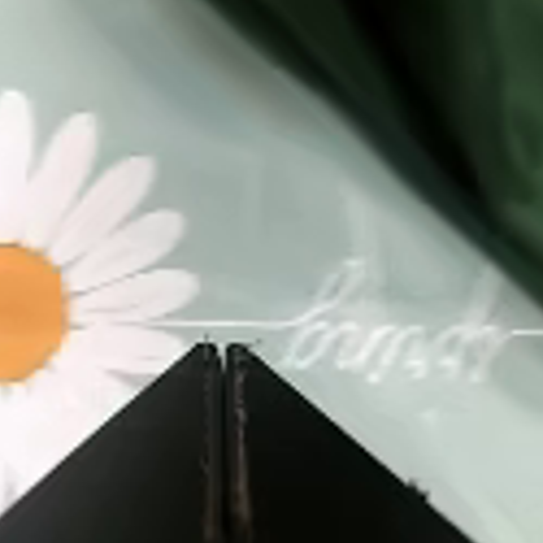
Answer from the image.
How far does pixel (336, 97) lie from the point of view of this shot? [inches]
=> Roughly 13.1 inches
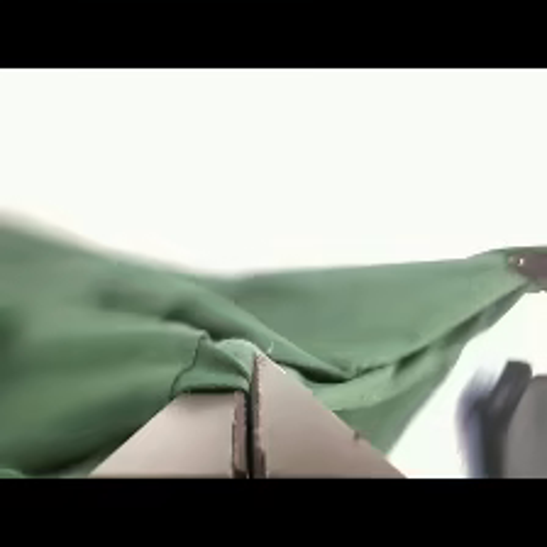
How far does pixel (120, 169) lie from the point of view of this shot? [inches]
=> Roughly 15.6 inches
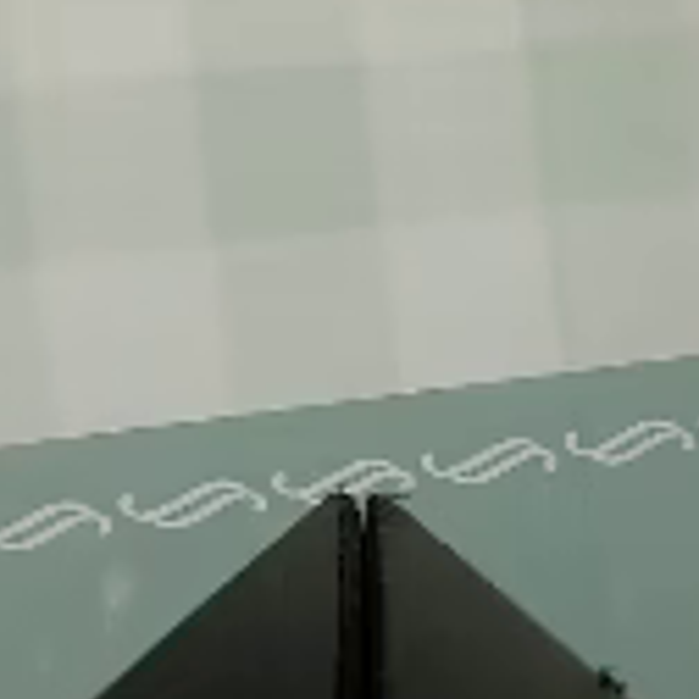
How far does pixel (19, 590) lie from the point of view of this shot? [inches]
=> Roughly 11.7 inches
